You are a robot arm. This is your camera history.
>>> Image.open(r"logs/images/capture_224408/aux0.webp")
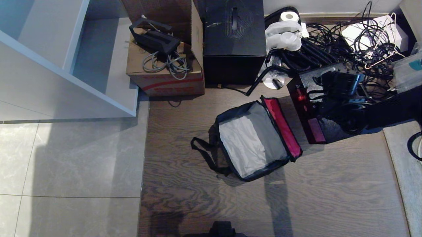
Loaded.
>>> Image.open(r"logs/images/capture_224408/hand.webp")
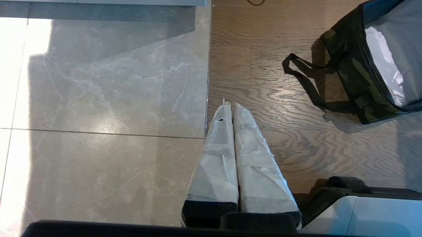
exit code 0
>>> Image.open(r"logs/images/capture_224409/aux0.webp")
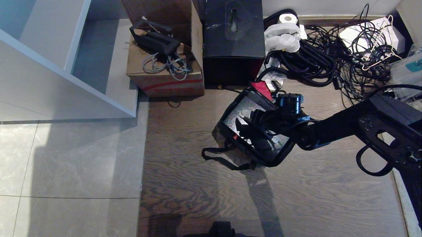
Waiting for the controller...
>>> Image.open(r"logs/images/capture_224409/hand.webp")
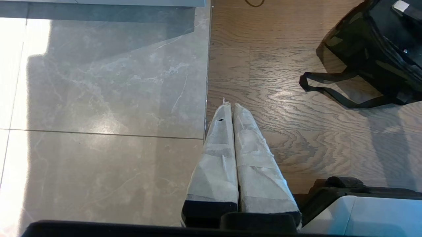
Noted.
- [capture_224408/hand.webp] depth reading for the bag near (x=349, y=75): 0.606 m
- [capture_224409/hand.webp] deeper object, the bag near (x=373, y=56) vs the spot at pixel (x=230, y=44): the spot at pixel (x=230, y=44)
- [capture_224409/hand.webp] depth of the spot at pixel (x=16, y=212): 0.630 m
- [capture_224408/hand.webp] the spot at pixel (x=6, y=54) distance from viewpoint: 0.684 m
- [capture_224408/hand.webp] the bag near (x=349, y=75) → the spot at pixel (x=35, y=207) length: 1.005 m
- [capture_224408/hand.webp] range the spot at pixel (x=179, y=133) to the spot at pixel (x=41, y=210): 0.473 m
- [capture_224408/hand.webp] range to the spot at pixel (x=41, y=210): 0.629 m
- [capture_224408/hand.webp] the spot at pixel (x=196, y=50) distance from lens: 0.668 m
